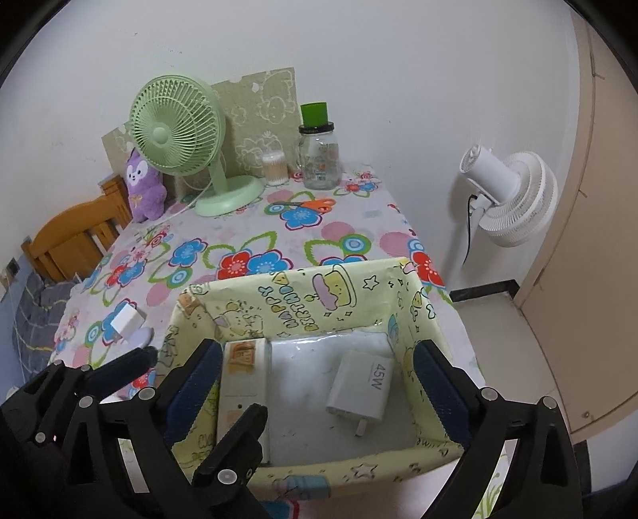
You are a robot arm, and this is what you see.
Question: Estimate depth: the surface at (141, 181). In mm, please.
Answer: The surface at (141, 181) sits about 474 millimetres away.

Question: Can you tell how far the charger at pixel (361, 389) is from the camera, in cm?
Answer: 17.6 centimetres from the camera.

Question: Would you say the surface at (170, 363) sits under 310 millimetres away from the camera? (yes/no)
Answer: yes

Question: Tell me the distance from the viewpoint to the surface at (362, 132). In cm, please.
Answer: I'd say 54.2 centimetres.

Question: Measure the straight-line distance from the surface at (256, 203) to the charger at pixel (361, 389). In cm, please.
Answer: It's about 43.2 centimetres.

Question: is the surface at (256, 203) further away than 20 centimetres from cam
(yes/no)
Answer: yes

